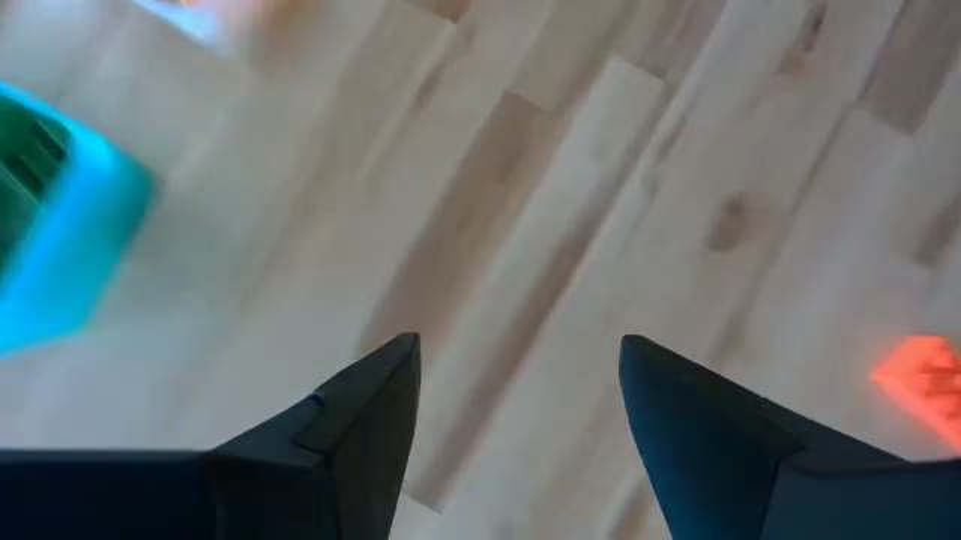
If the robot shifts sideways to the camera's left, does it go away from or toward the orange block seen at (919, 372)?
Away from.

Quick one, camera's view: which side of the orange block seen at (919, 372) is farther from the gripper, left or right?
Right.

